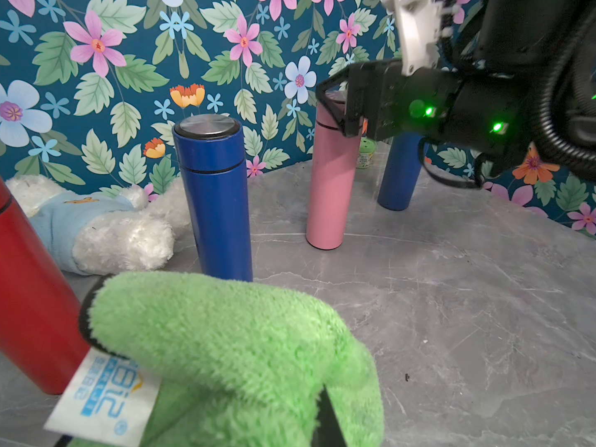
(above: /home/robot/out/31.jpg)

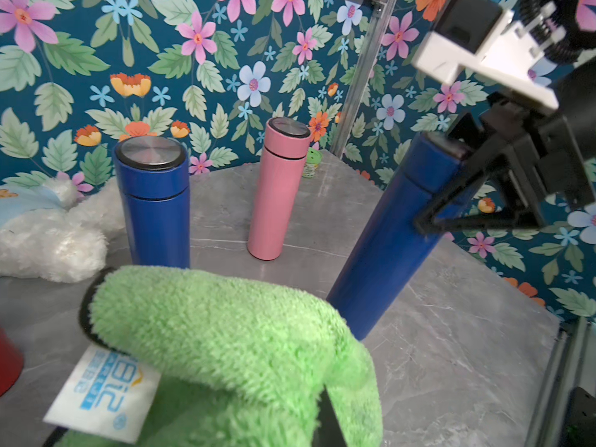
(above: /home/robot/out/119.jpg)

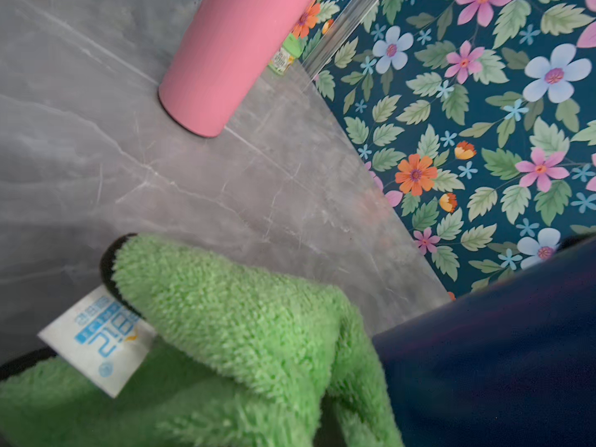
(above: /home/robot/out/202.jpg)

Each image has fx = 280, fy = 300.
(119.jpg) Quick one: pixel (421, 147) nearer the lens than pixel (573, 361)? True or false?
true
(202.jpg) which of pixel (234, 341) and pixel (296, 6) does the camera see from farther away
pixel (296, 6)
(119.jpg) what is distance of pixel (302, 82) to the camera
728 millimetres
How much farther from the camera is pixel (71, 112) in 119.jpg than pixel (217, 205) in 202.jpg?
215 millimetres
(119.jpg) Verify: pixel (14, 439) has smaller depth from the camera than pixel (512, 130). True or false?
false
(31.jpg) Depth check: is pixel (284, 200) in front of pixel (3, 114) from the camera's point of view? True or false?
false
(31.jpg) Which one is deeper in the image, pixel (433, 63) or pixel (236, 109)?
pixel (236, 109)
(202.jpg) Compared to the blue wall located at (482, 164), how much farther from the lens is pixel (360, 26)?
114 millimetres
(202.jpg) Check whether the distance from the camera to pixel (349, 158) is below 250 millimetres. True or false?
false
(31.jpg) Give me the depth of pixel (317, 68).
650 millimetres
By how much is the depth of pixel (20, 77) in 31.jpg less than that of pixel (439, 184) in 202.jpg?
203 millimetres
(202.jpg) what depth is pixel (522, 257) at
516 millimetres
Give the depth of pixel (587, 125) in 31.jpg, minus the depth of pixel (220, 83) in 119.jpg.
-401 millimetres
